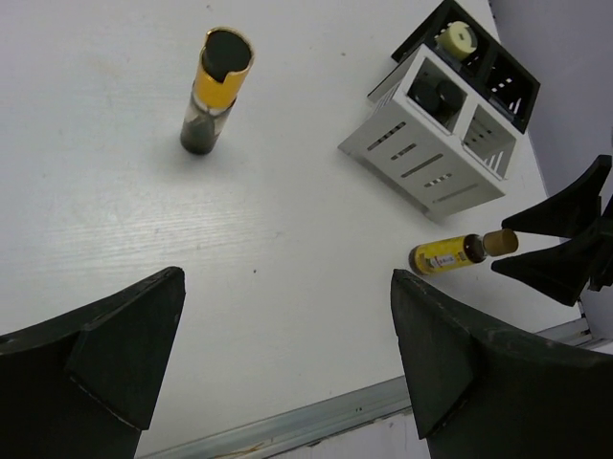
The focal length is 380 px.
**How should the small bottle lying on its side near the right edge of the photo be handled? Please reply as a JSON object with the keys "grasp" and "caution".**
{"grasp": "Grip gently around the body of the bottle", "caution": "Avoid squeezing hard and prevent it from rolling"}

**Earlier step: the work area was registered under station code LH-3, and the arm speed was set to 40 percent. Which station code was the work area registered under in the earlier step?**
The work area was registered under station code LH-3.

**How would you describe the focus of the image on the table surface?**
Reasonably clear, slightly soft

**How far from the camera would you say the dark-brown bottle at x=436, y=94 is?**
Approximately 44.9 centimeters.

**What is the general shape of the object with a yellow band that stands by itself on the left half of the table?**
It is roughly cylindrical.

